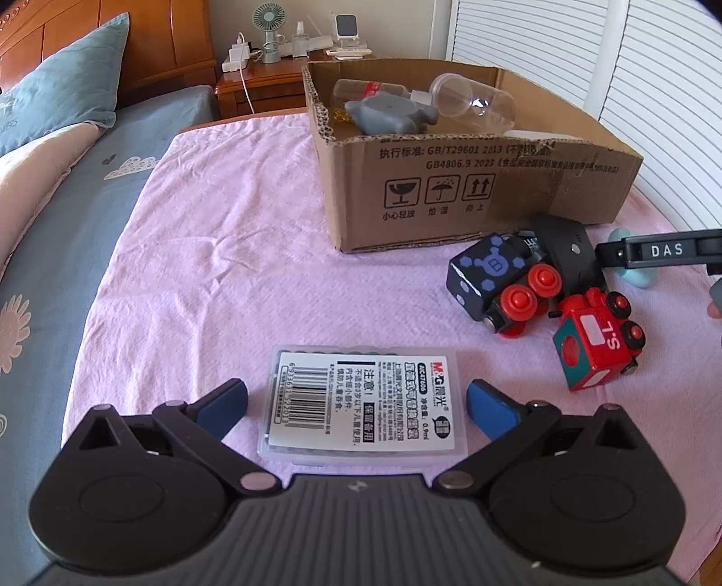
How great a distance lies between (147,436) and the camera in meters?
0.078

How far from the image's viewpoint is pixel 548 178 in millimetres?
179

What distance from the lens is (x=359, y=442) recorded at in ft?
0.443

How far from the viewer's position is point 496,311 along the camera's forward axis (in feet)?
0.512

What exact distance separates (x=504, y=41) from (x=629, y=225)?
82.4cm

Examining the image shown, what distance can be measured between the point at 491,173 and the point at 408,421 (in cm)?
14.0

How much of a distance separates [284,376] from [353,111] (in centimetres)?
14.1

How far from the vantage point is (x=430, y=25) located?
0.915m

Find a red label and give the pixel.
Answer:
(376,88)

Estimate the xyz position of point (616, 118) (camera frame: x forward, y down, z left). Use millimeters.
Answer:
(415, -346, -489)

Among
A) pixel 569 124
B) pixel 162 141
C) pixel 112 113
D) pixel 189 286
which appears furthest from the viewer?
pixel 112 113

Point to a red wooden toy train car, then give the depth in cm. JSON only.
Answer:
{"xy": [596, 346], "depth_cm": 13.2}

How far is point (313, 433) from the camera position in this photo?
13.7 centimetres

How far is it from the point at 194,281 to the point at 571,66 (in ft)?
2.740

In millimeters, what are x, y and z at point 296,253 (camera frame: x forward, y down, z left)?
(205, -31, 37)

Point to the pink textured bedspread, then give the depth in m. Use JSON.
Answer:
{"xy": [216, 253], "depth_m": 0.205}

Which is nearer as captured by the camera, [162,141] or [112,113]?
[162,141]

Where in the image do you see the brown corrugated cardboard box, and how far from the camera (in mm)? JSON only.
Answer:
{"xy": [451, 189], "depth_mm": 176}

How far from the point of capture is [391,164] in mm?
157

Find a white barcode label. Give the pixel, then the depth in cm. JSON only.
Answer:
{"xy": [361, 400], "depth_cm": 14.6}

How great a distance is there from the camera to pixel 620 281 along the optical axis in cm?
19.5

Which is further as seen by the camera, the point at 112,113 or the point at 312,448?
the point at 112,113
